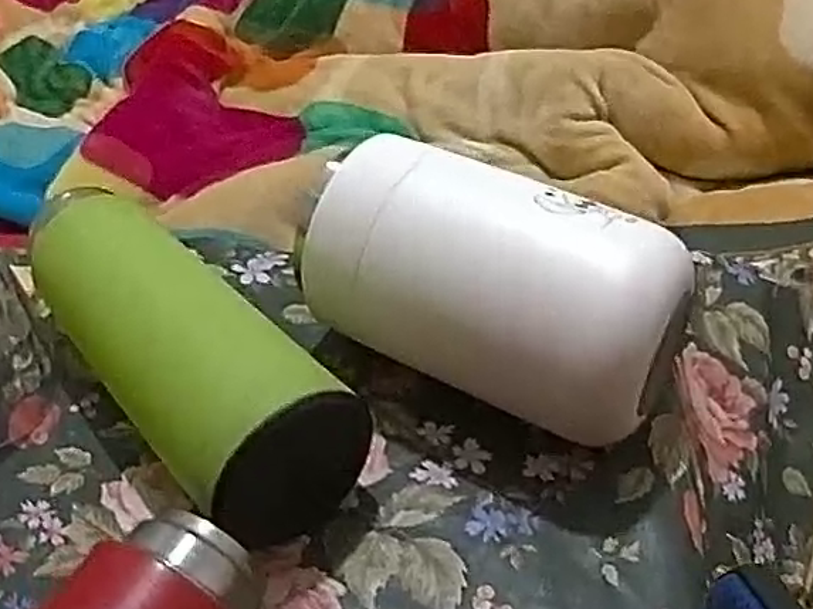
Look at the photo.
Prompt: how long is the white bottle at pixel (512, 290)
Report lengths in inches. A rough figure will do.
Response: 6 inches

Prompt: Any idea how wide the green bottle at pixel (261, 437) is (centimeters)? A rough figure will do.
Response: 6 centimeters

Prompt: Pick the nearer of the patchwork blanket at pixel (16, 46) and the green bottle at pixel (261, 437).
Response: the green bottle

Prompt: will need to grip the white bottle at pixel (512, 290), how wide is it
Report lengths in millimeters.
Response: 78 millimeters

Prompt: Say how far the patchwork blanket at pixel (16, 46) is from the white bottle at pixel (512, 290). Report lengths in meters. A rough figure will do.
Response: 0.71 meters

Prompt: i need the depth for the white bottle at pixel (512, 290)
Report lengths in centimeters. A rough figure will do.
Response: 29 centimeters

